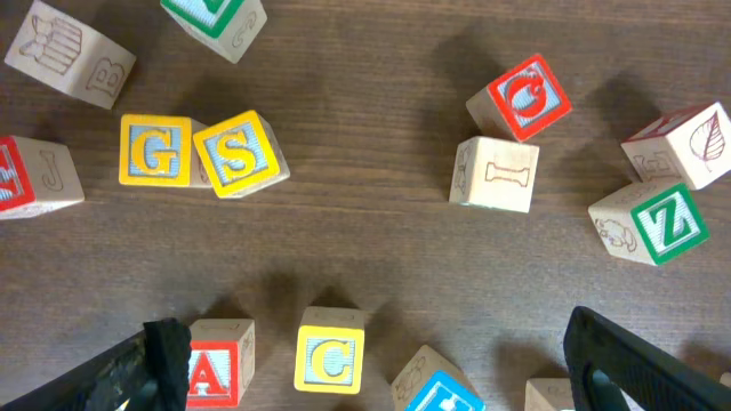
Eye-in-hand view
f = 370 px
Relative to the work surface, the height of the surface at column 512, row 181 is 3.1 cm.
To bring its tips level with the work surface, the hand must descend 10.1 cm.
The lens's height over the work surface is 19.6 cm.
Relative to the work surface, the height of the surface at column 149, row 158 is 3.0 cm.
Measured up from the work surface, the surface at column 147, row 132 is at 3.1 cm.
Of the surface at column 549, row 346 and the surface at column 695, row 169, the surface at column 549, row 346 is lower.
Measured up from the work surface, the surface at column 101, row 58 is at 2.3 cm.
